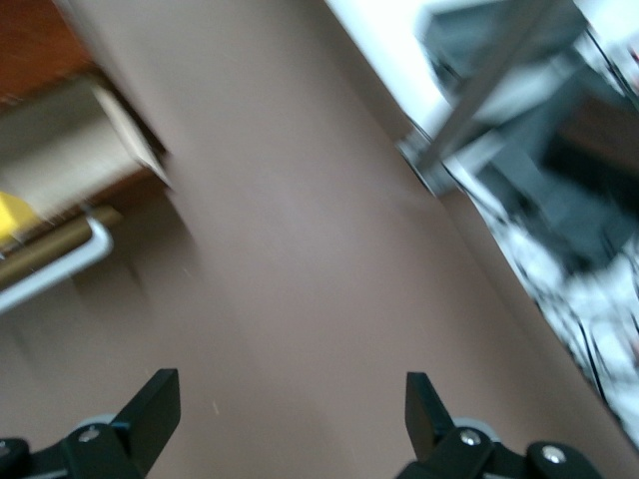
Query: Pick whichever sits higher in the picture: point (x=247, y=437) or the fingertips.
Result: The fingertips are higher in the picture.
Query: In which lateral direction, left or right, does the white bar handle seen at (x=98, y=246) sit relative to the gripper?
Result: Hmm, left.
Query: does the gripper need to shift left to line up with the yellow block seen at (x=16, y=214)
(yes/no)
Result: Yes
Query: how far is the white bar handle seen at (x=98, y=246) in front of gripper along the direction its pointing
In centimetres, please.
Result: 25.5 cm.
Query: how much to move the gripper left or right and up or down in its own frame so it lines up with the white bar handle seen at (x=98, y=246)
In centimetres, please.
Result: It's 22.7 cm to the left and 2.4 cm up.
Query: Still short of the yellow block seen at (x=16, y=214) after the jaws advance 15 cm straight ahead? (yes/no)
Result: Yes
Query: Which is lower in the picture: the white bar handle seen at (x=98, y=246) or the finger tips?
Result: The finger tips are lower in the picture.
